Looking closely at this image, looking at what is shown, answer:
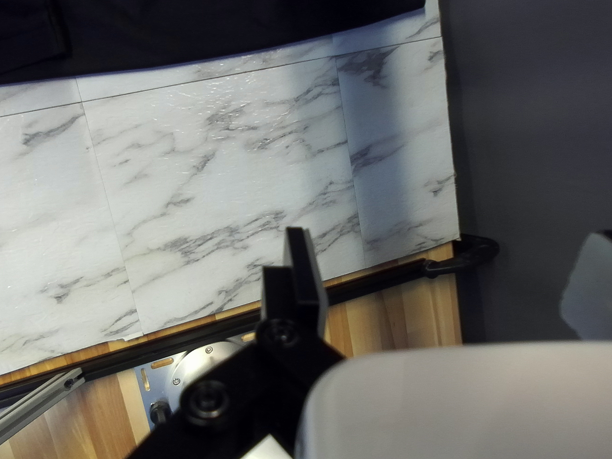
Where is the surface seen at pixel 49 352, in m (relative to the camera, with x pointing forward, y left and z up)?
(0.517, 0.293, -0.141)

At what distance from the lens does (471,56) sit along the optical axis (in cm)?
66.6

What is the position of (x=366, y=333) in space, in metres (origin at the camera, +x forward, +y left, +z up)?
(0.695, -0.083, -0.146)

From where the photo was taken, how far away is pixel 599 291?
149mm

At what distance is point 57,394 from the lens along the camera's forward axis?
49.1cm

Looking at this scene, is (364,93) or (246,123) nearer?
(246,123)

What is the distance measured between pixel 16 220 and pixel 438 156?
1.757 ft

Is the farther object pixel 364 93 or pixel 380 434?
pixel 364 93

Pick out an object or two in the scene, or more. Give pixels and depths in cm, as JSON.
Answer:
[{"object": "metal mounting plate", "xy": [156, 378], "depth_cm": 57.3}]

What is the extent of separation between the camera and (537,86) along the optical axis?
1.998 ft

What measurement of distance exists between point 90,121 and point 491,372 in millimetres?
514

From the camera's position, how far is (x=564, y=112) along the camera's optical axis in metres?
0.59

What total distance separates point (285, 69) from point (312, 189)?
5.83 inches

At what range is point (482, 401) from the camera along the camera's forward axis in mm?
75

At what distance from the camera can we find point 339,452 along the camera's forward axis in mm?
67

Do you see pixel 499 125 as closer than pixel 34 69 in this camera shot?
No

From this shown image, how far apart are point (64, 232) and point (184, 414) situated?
48.2cm

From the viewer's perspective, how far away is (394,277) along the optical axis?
68.3cm
